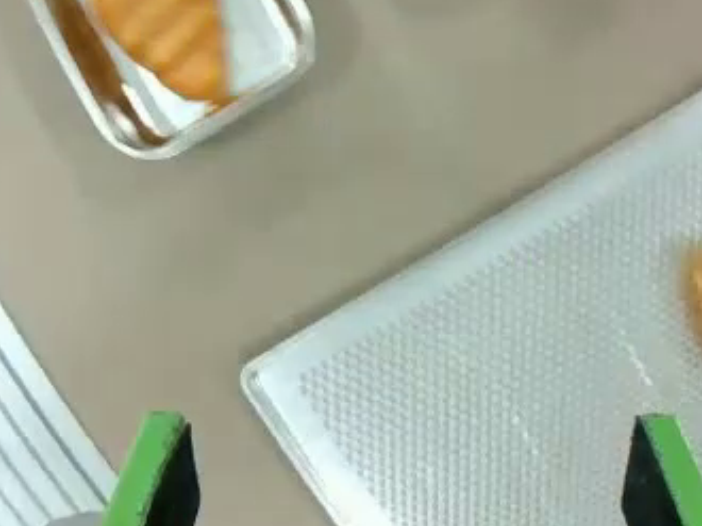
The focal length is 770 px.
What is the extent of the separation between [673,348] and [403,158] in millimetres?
221

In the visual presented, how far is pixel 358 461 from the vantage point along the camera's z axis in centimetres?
49.2

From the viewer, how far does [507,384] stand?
485mm

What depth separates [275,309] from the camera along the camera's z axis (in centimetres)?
47.7

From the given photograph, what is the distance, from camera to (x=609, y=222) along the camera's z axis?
1.535 feet

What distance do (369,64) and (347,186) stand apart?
0.075 meters

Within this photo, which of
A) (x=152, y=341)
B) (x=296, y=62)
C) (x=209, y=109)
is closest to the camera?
(x=296, y=62)

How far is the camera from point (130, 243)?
1.540 feet

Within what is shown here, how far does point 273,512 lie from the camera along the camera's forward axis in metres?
0.499

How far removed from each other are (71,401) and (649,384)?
386 mm

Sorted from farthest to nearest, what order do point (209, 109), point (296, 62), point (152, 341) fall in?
point (152, 341)
point (209, 109)
point (296, 62)

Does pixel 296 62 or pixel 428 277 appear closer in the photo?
pixel 296 62

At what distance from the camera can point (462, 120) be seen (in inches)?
18.03

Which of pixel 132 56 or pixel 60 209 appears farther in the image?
pixel 60 209

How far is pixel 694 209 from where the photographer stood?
18.39 inches

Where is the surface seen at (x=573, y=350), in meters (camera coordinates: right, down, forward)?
(0.143, 0.058, 0.481)

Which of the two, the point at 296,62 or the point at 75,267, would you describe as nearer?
the point at 296,62

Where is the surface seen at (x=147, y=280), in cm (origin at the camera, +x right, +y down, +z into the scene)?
(-12.8, 1.2, 47.3)

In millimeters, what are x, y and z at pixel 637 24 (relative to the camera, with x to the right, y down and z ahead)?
(181, -150, 448)

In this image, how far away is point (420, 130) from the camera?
1.506 feet

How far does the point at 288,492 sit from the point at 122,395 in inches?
4.97

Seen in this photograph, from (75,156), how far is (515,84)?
278 mm

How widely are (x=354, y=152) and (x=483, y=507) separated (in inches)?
9.90
